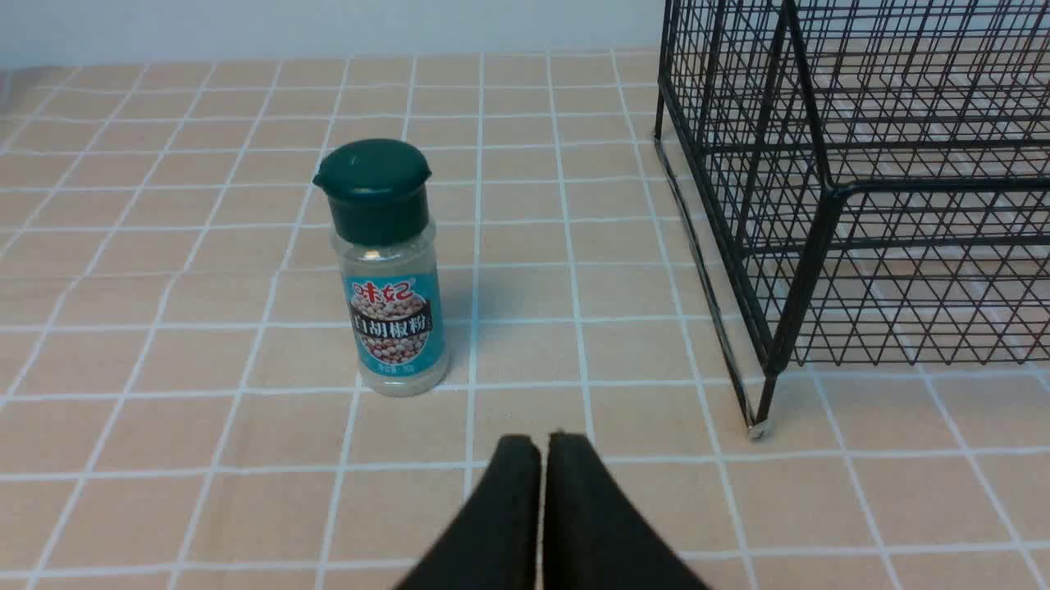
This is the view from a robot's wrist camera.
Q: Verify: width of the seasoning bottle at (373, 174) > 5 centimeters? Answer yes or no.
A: no
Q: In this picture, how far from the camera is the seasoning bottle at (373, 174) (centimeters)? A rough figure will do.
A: roughly 25 centimeters
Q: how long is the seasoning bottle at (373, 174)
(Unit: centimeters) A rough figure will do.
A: roughly 10 centimeters
